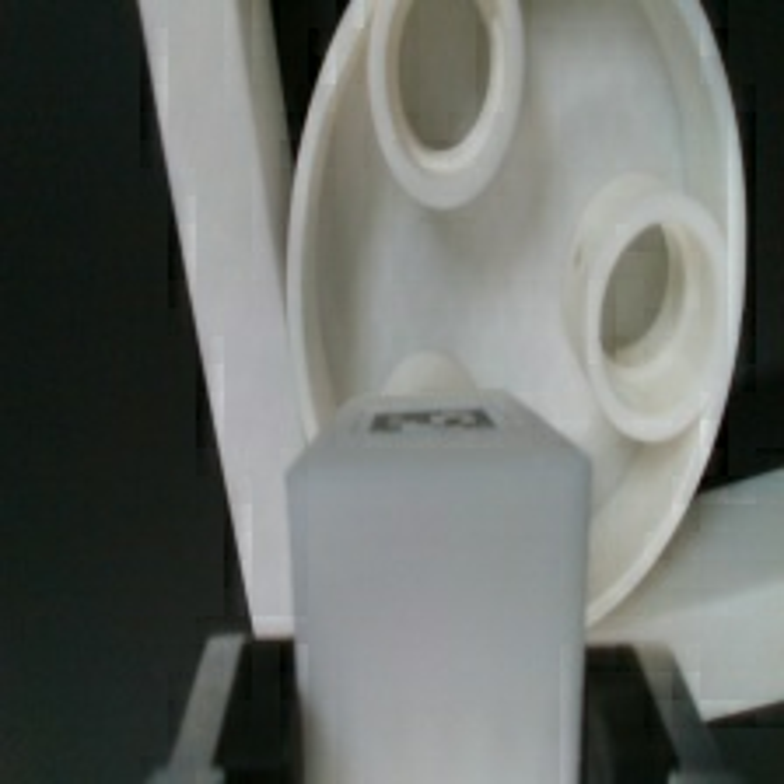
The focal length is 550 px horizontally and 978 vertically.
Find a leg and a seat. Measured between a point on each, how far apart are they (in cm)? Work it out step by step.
Leg: at (439, 614), depth ≈ 7.3 cm
Seat: at (428, 288), depth ≈ 14.7 cm
Difference across the image ≈ 3.2 cm
Depth difference = 14.7 − 7.3 = 7.4 cm
Total distance = √(difference across the image² + depth difference²) = √(3.2² + 7.4²) = 8.1 cm
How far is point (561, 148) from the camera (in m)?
0.139
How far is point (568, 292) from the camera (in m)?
0.142
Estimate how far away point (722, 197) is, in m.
0.119
